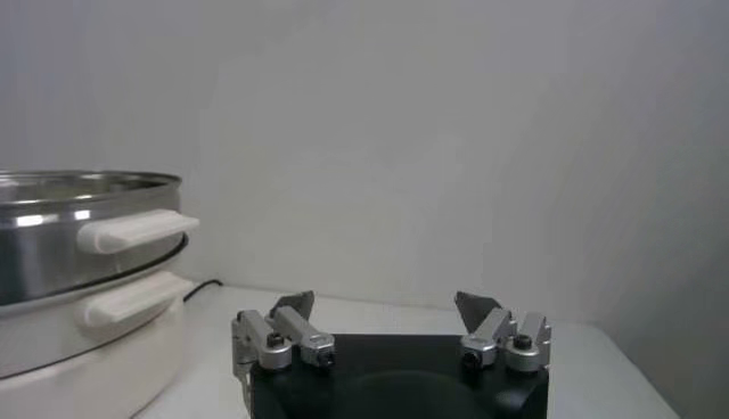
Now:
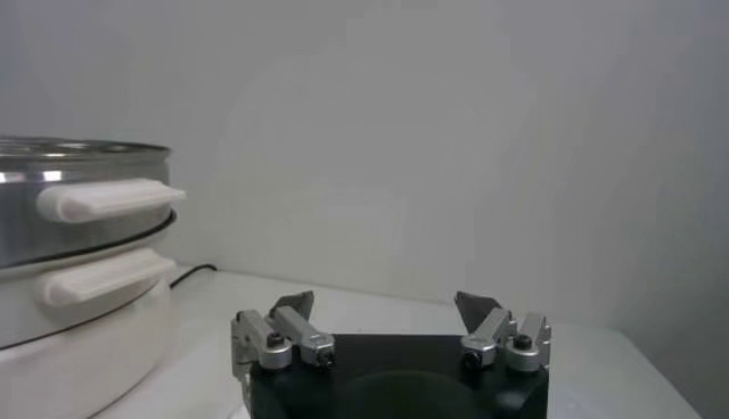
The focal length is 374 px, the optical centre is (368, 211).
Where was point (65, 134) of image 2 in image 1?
[75, 161]
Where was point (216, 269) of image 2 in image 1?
[223, 284]
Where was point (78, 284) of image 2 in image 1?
[112, 306]
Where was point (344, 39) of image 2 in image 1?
[336, 66]
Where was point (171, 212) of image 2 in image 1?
[183, 236]
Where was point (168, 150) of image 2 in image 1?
[179, 180]
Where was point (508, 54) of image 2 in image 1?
[488, 76]
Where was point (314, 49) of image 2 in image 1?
[309, 76]
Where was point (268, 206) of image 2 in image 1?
[270, 223]
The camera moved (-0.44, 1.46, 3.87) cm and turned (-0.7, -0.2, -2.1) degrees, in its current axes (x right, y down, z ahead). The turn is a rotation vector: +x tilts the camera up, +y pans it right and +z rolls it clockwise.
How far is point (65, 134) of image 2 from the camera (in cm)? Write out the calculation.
Match in image 1: (75, 161)
Lens distortion: small
Corrected for the turn = (75, 161) rotated by (0.7, 0.2, 2.1) degrees = (79, 146)
Parallax in x = 79 − 65 = 14 px
Pixels from centre = 79 − 368 = -289 px
Depth = (focal length × move right − pixels from centre × move ahead) / parallax = (374 × (-0.44) − (-289) × 3.87) / 14 = (-164.56 − (-1118.43)) / 14 = 953.87 / 14 = 68.1 cm
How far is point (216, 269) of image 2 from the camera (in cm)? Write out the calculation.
Match in image 1: (223, 284)
Lens distortion: small
Corrected for the turn = (223, 284) rotated by (0.7, 0.2, 2.1) degrees = (222, 274)
Parallax in x = 222 − 216 = 6 px, too small to triangulate
Estimated depth ≈ 65.4 cm
